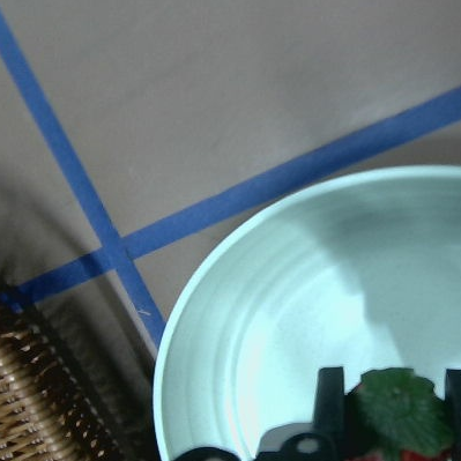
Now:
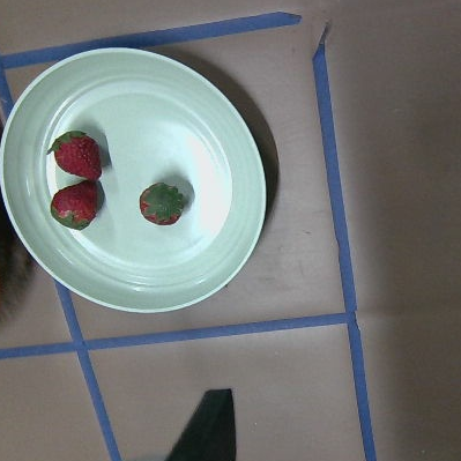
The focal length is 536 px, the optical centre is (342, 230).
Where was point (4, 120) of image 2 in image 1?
[152, 348]
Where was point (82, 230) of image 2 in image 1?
out of view
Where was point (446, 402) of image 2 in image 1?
out of view
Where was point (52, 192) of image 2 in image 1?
out of view
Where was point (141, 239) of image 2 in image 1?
out of view
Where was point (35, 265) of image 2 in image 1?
out of view
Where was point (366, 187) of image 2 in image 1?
out of view
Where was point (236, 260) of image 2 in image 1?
out of view
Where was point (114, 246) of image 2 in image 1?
out of view
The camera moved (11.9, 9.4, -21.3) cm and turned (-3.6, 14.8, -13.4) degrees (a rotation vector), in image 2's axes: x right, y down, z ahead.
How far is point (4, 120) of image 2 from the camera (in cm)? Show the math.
Same point in image 1: (152, 348)
Lens distortion: small
With the camera's turn undone = (152, 348) rotated by (3.6, -14.8, 13.4) degrees = (-42, 257)
Disparity in y = 257 - 120 = 137 px
Pixels from centre = 257 - 230 = 27 px
Depth = (focal length * move down - pixels from centre * move ahead) / disparity = (536 * 9.4 - 27 * (-21.3)) / 137 = (5038.4 - (-575.1)) / 137 = 5613.5 / 137 = 41.0 cm
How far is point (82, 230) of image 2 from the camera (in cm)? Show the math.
Same point in image 1: out of view, so can't triangulate
Depth ≈ 42.7 cm
